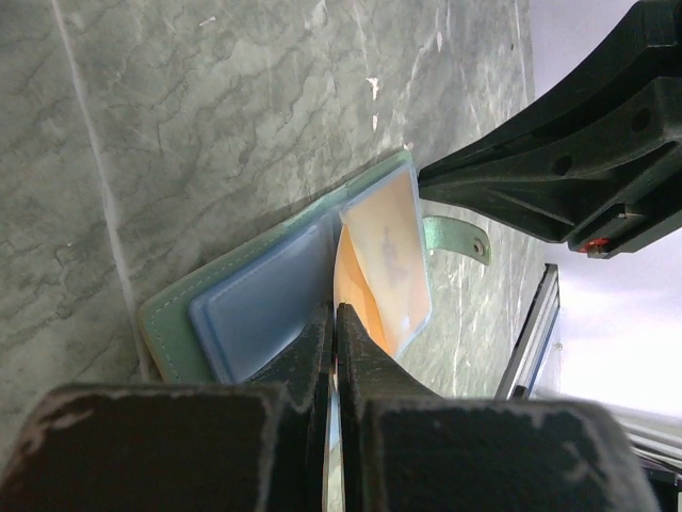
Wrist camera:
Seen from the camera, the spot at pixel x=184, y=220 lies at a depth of 12 centimetres.
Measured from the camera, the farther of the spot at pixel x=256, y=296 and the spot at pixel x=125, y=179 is the spot at pixel x=256, y=296.
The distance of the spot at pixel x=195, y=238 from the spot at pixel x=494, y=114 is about 28 centimetres.
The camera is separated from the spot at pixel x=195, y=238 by 13 centimetres.
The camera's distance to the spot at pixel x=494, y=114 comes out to 33 centimetres.
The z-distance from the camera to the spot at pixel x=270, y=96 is 14 centimetres.
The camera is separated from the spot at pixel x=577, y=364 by 67 centimetres.
